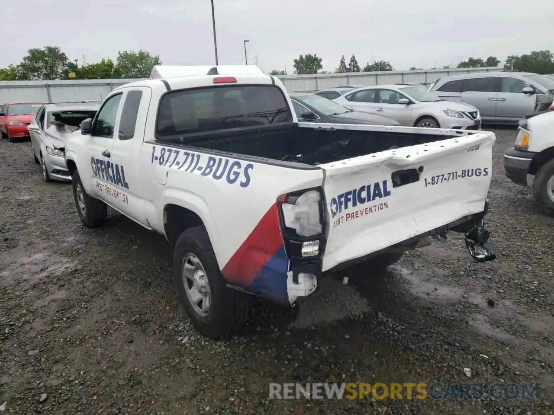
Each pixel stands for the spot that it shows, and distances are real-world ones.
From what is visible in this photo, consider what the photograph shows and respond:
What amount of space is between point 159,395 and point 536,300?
119 inches

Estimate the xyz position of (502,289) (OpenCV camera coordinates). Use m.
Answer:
(1.97, 0.72, 3.78)

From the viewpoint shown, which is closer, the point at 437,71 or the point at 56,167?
the point at 56,167

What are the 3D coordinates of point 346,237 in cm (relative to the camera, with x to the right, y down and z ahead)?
(42, 18, 261)

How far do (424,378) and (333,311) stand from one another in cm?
96

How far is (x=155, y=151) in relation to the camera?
3.61m

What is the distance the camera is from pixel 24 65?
6275cm

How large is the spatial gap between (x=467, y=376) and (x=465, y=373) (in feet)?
0.11

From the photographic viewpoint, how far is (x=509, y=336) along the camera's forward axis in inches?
123

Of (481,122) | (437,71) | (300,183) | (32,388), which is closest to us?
(300,183)

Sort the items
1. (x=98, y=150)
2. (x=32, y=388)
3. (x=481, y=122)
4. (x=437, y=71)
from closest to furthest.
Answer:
(x=32, y=388) < (x=98, y=150) < (x=481, y=122) < (x=437, y=71)

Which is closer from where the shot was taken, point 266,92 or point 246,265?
point 246,265

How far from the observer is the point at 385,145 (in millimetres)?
3994

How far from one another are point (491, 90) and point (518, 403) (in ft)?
42.5

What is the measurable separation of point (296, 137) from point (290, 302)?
261 centimetres

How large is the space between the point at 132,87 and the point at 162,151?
1.20m

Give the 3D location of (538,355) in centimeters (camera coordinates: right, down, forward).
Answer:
(175, 99, 289)

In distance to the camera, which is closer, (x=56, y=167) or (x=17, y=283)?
(x=17, y=283)

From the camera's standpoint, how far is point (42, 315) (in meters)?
3.77

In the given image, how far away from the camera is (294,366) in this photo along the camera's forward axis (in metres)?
2.89

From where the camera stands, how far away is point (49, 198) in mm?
7906

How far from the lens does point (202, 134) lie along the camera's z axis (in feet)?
13.6

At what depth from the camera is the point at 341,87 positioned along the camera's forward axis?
60.0 feet
